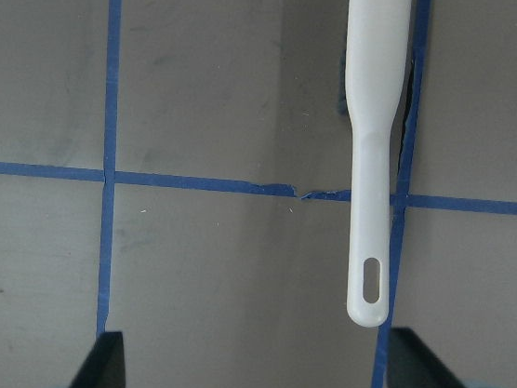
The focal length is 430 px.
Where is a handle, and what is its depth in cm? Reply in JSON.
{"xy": [369, 225], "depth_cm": 27.1}
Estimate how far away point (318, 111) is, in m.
0.340
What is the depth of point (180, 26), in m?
0.341
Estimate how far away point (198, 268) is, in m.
0.363
